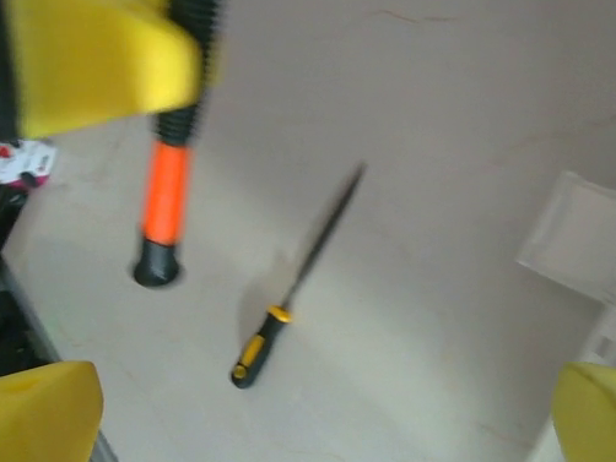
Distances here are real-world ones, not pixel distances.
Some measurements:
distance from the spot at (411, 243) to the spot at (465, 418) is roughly 10.4 cm
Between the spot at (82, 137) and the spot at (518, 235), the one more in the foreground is the spot at (518, 235).
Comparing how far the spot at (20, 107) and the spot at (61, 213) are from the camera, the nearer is the spot at (20, 107).
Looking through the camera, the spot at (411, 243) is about 30.0 cm away.
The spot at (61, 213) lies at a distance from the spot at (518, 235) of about 46.1 cm.
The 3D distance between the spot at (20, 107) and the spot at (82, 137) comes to 48.0 cm.
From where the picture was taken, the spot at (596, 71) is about 26.2 cm away.
